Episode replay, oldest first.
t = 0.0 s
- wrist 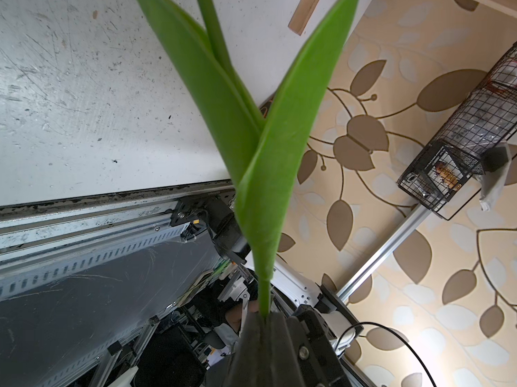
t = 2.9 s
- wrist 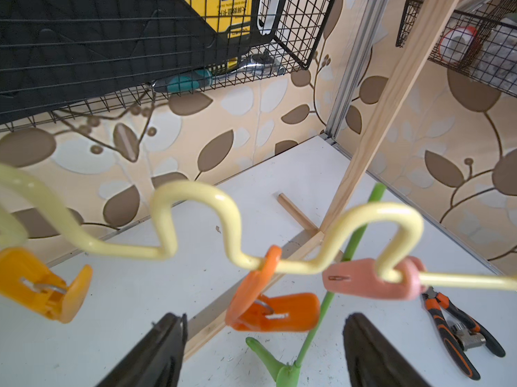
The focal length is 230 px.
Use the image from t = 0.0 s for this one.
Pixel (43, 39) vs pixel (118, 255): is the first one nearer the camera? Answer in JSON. {"value": true}
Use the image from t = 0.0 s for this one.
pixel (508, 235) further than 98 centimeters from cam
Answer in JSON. {"value": false}
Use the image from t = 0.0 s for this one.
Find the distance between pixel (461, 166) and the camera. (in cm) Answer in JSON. {"value_cm": 49.4}
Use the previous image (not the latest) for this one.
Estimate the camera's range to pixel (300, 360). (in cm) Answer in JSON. {"value_cm": 15.9}
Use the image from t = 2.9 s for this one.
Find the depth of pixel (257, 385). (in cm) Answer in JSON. {"value_cm": 34.9}
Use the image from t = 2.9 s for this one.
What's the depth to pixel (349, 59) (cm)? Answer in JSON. {"value_cm": 62.7}
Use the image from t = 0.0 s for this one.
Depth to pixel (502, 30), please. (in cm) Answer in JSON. {"value_cm": 51.2}
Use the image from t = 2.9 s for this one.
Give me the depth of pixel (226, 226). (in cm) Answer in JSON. {"value_cm": 7.3}
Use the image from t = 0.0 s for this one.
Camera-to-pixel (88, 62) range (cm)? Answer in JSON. {"value_cm": 21.5}
